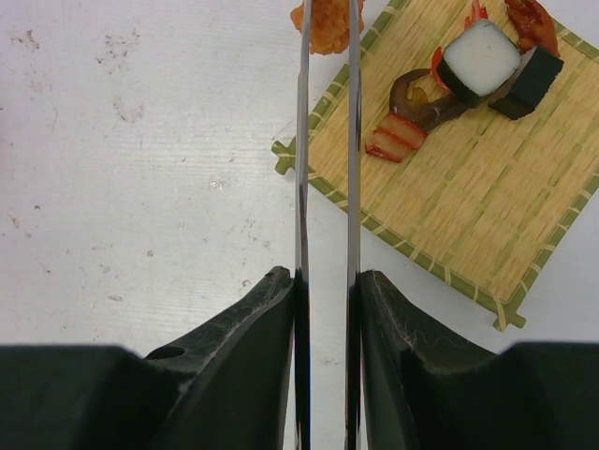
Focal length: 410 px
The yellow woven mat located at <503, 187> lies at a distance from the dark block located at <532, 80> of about 81 millimeters.
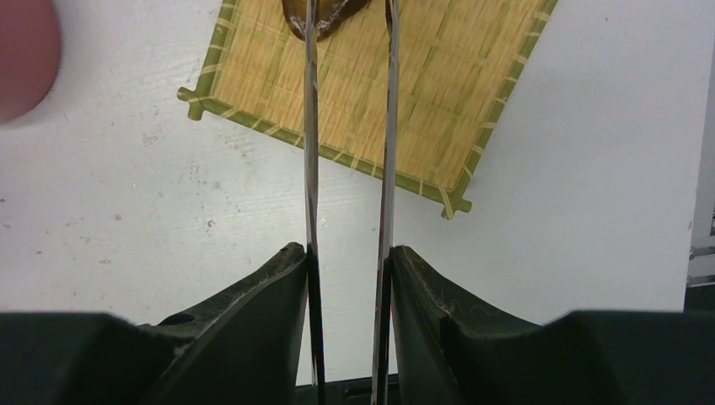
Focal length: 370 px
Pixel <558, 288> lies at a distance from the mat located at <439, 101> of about 200 millimeters.
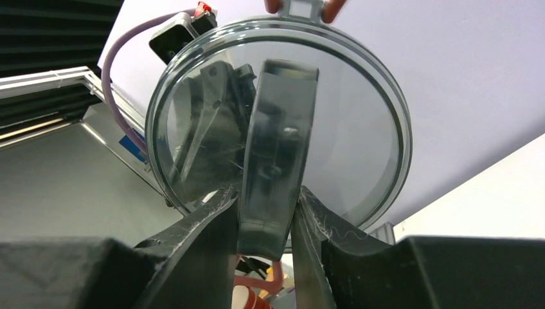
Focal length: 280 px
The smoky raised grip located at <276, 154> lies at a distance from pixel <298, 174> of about 12 millimeters.
